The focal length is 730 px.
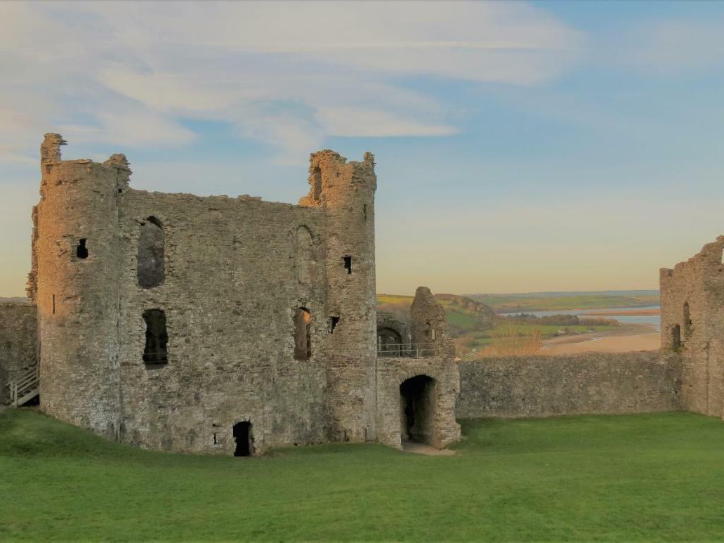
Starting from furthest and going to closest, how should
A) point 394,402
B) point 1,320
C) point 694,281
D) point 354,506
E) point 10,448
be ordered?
point 694,281, point 394,402, point 1,320, point 10,448, point 354,506

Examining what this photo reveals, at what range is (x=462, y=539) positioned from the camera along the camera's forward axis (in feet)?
51.7

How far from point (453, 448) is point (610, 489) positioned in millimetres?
11505

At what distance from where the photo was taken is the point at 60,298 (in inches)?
960

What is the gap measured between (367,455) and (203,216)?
35.7 feet

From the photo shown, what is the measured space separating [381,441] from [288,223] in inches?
385

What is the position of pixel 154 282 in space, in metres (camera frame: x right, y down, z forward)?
(-8.64, 0.47, 30.59)

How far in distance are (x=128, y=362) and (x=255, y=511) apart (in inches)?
417

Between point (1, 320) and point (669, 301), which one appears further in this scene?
point (669, 301)

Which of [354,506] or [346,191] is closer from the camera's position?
[354,506]

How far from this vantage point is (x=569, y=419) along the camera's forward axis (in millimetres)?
35986

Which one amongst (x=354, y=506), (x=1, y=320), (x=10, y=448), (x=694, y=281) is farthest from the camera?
(x=694, y=281)

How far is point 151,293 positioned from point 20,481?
9215mm

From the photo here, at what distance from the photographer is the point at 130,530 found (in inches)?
619

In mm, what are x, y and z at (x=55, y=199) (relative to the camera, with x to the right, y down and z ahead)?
(-10295, -2432, 24802)

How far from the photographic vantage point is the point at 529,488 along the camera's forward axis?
64.6 ft

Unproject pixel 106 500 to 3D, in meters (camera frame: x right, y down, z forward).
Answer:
(-6.16, 5.52, 17.76)

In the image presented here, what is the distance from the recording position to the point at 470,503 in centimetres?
1828

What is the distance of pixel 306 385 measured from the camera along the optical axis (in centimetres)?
3005

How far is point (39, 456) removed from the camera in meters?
21.1

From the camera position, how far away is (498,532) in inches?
641

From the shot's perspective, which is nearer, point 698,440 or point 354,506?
point 354,506

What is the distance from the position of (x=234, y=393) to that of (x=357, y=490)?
390 inches
